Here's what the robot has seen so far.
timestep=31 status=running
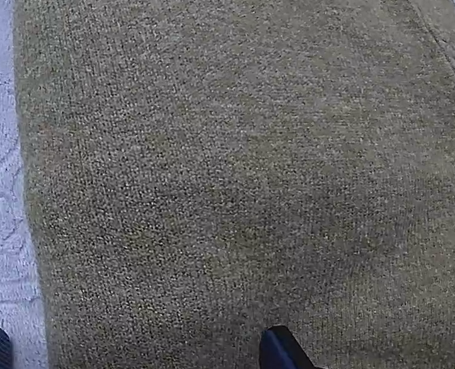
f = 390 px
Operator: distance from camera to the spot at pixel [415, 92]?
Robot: Around 17.0 centimeters
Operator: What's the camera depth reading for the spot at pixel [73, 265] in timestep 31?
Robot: Around 10.1 centimeters
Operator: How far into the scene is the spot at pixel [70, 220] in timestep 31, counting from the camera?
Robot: Around 10.3 centimeters
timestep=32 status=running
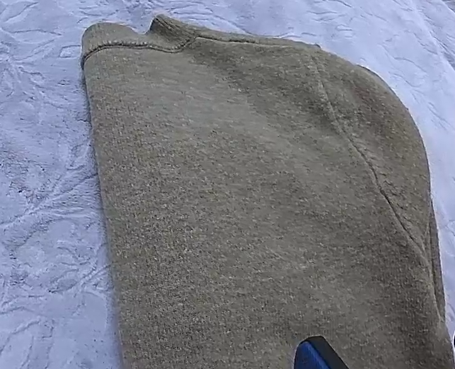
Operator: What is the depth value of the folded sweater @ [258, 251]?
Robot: Around 18.8 centimeters
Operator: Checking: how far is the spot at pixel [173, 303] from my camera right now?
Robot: Around 16.1 centimeters
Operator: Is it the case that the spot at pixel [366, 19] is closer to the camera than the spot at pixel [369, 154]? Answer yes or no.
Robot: No
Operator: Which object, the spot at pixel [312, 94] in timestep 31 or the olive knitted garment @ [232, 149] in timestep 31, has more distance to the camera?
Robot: The spot at pixel [312, 94] in timestep 31
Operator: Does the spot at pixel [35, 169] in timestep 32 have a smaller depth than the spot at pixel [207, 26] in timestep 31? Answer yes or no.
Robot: No
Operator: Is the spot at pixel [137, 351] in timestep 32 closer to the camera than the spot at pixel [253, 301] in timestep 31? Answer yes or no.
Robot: No
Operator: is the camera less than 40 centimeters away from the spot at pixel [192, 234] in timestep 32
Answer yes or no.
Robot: Yes
